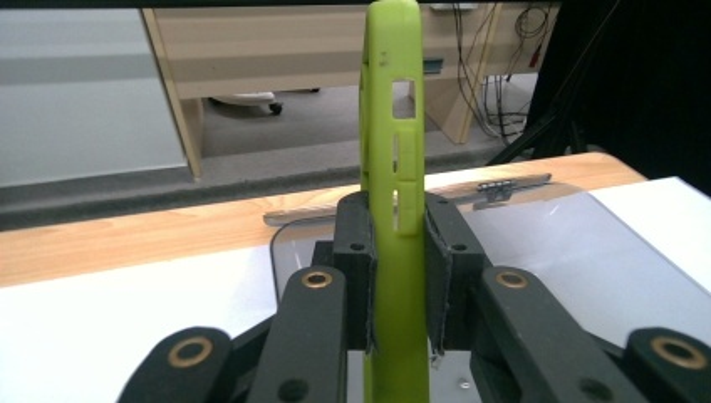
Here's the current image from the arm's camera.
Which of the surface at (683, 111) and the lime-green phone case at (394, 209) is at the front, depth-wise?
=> the lime-green phone case at (394, 209)
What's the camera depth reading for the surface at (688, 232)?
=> 38.1 centimeters
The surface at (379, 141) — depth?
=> 9.6 centimeters
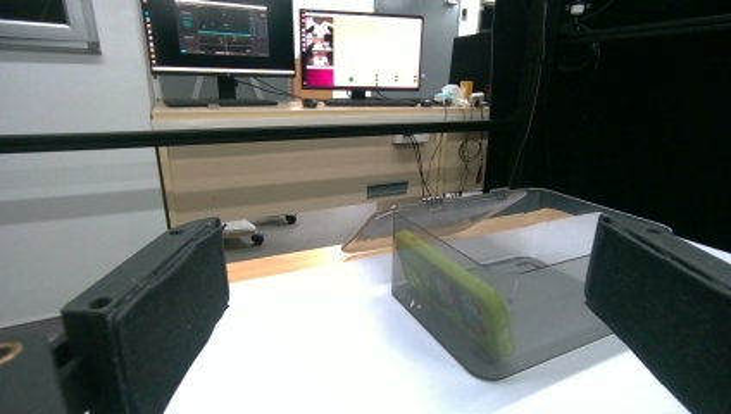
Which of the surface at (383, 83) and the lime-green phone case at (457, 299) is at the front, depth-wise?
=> the lime-green phone case at (457, 299)
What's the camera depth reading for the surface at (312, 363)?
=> 31.6 centimeters
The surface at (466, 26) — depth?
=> 492.0 centimeters
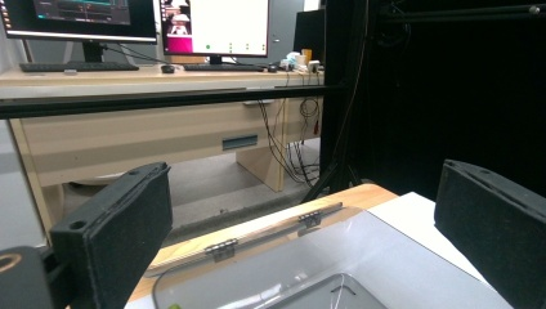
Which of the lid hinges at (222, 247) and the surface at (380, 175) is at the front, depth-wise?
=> the lid hinges at (222, 247)
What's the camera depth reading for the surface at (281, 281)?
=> 31.2 centimeters
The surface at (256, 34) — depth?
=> 164.9 centimeters
